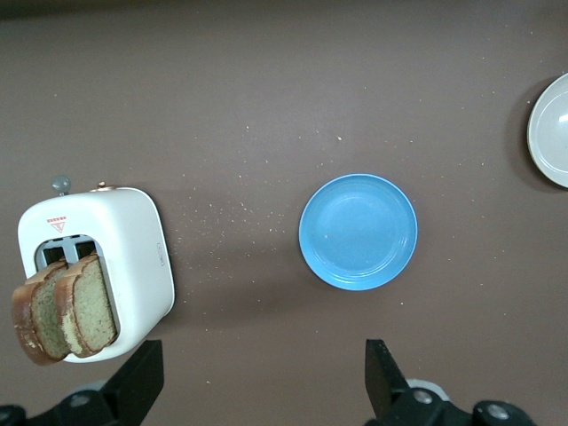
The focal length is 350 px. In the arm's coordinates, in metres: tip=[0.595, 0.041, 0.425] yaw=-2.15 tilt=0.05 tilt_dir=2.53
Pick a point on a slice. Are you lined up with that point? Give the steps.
Slice: pixel (83, 310)
Where the gripper would land: (281, 217)
Error right in the picture ≈ -0.221 m
Error up in the picture ≈ -0.069 m
Picture right, in the arm's axes = (cos(yaw), sin(yaw)) = (cos(-2.15), sin(-2.15)) = (-0.547, -0.837)
Picture up, in the arm's axes = (-sin(yaw), cos(yaw)) = (0.837, -0.547)
Move = error right × picture right + error up × picture up = -0.221 × (-0.547, -0.837) + (-0.069) × (0.837, -0.547) = (0.063, 0.223) m
Target = tip + move = (0.595, 0.041) + (0.063, 0.223) = (0.658, 0.264) m
Distance to move = √(0.063² + 0.223²) = 0.232 m
Lined up (within 0.02 m)? 0.232 ≥ 0.02, so no
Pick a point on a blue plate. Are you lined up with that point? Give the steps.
Blue plate: pixel (358, 224)
Where the gripper would land: (281, 217)
Error right in the picture ≈ 0.131 m
Error up in the picture ≈ -0.014 m
Picture right, in the arm's axes = (cos(yaw), sin(yaw)) = (cos(-2.15), sin(-2.15)) = (-0.547, -0.837)
Picture up, in the arm's axes = (-sin(yaw), cos(yaw)) = (0.837, -0.547)
Move = error right × picture right + error up × picture up = 0.131 × (-0.547, -0.837) + (-0.014) × (0.837, -0.547) = (-0.083, -0.102) m
Target = tip + move = (0.595, 0.041) + (-0.083, -0.102) = (0.512, -0.061) m
Distance to move = √((-0.083)² + (-0.102)²) = 0.132 m
Lined up (within 0.02 m)? 0.132 ≥ 0.02, so no
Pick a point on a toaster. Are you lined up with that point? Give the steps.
Toaster: pixel (113, 221)
Where the gripper would land: (281, 217)
Error right in the picture ≈ -0.211 m
Error up in the picture ≈ 0.022 m
Picture right, in the arm's axes = (cos(yaw), sin(yaw)) = (cos(-2.15), sin(-2.15)) = (-0.547, -0.837)
Picture up, in the arm's axes = (-sin(yaw), cos(yaw)) = (0.837, -0.547)
Move = error right × picture right + error up × picture up = -0.211 × (-0.547, -0.837) + 0.022 × (0.837, -0.547) = (0.134, 0.165) m
Target = tip + move = (0.595, 0.041) + (0.134, 0.165) = (0.729, 0.206) m
Distance to move = √(0.134² + 0.165²) = 0.213 m
Lined up (within 0.02 m)? 0.213 ≥ 0.02, so no
